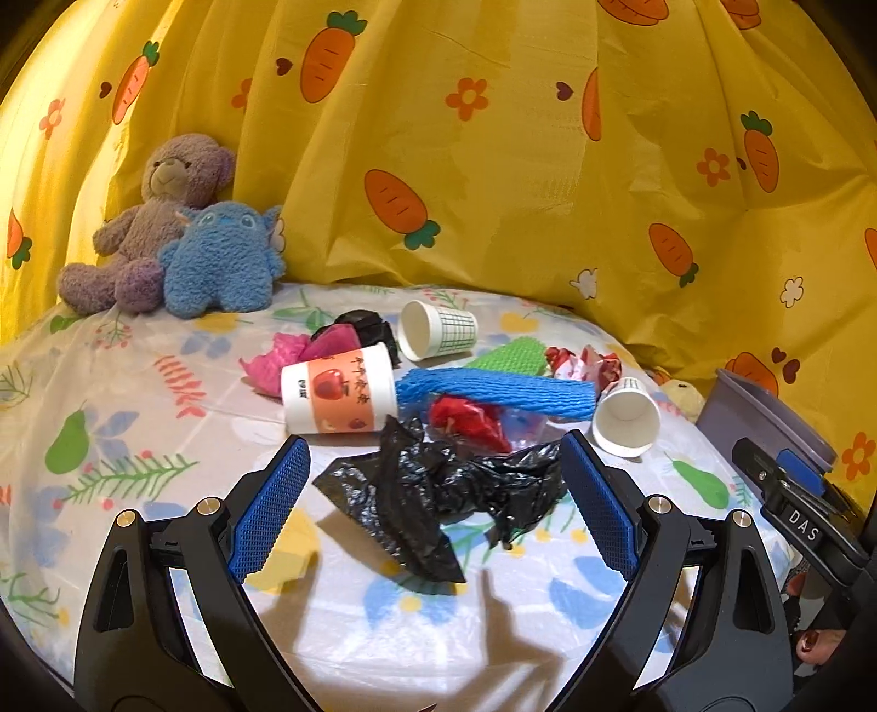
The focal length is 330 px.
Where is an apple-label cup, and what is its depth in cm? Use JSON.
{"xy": [337, 395], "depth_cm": 22.5}
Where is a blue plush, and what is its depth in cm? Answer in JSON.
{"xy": [225, 257], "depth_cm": 38.3}
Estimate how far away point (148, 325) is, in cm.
31.5
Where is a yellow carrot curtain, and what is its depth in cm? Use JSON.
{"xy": [493, 164], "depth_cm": 46.3}
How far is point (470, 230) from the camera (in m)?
0.538
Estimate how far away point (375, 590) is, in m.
0.146
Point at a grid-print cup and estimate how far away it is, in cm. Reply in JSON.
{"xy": [435, 328], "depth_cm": 35.6}
